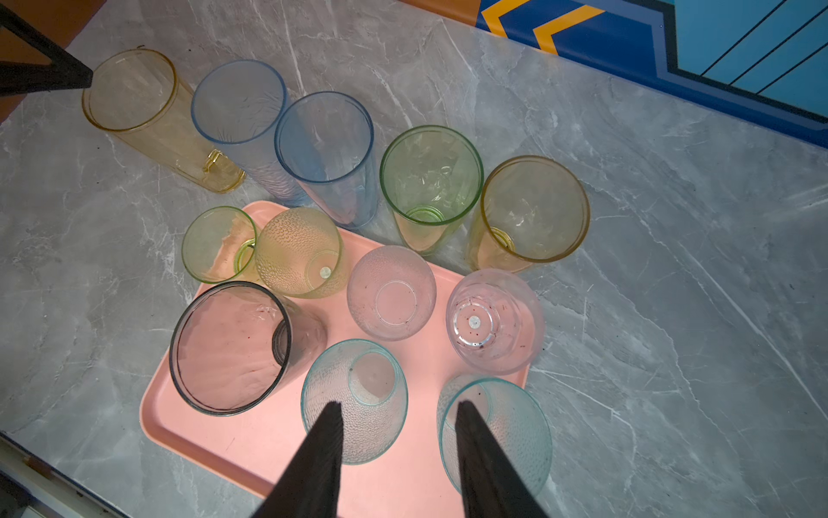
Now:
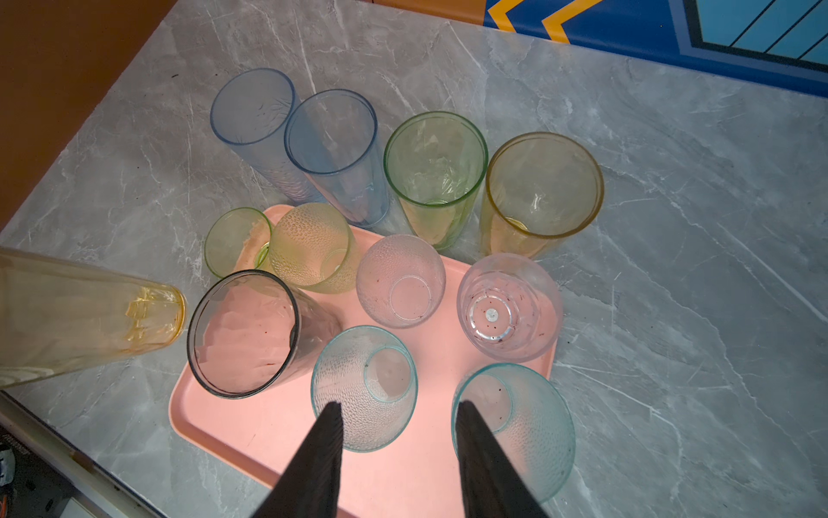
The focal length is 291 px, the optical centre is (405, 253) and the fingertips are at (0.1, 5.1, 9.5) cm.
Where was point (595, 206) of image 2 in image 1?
[581, 233]
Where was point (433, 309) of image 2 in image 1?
[422, 321]
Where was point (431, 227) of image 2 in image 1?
[423, 239]
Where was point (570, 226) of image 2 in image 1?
[557, 250]
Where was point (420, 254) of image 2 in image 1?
[410, 264]
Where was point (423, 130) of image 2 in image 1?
[419, 142]
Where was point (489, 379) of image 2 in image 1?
[472, 386]
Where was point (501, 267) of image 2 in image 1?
[487, 280]
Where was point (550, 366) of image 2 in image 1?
[526, 373]
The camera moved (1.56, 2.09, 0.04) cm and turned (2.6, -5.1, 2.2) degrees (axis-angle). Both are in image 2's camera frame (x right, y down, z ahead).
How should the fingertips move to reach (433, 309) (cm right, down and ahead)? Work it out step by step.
Match in image 1: (422, 321)
Lens distortion: small
With the camera's turn undone = (422, 321) rotated by (-2.6, 5.1, -2.2) degrees = (451, 335)
Disparity in y = 335 - 309 = 26 px
Pixels from centre = 335 - 253 = 82 px
Depth = (focal length * move down - pixels from centre * move ahead) / disparity = (291 * 2.09 - 82 * 0.04) / 26 = (608.19 - 3.28) / 26 = 604.91 / 26 = 23.3 cm
Right of the camera ~ 2.3 cm
Down from the camera ~ 4.2 cm
Offset = (right, down, depth) - fingertips = (2.3, 4.2, 23.3) - (0.1, 5.1, 9.5) = (2.2, -0.9, 13.8) cm
Between the fingers? no
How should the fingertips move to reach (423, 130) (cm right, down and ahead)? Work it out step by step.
Match in image 1: (419, 142)
Lens distortion: small
With the camera's turn undone = (419, 142) rotated by (-2.6, 5.1, -2.2) degrees = (441, 155)
Disparity in y = 155 - 130 = 25 px
Pixels from centre = 155 - 253 = -98 px
Depth = (focal length * move down - pixels from centre * move ahead) / disparity = (291 * 2.09 - (-98) * 0.04) / 25 = (608.19 - (-3.92)) / 25 = 612.11 / 25 = 24.5 cm
Right of the camera ~ 1.5 cm
Down from the camera ~ -9.7 cm
Offset = (right, down, depth) - fingertips = (1.5, -9.7, 24.5) - (0.1, 5.1, 9.5) = (1.4, -14.8, 15.0) cm
Between the fingers? no
